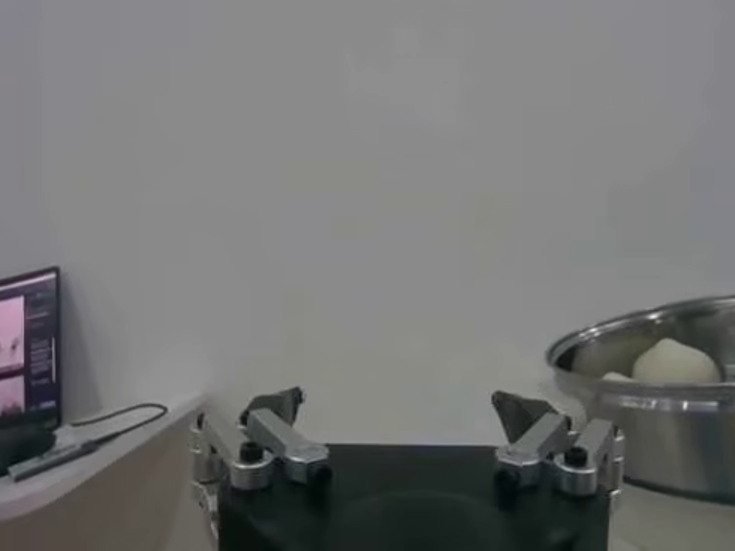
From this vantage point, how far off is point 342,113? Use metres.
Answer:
0.755 metres.
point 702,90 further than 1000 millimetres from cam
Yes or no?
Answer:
No.
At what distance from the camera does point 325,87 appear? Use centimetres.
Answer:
75.9 centimetres.
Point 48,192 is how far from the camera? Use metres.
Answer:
0.849 metres.
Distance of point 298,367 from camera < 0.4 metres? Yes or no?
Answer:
No.
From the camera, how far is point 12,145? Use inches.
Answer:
33.9 inches.
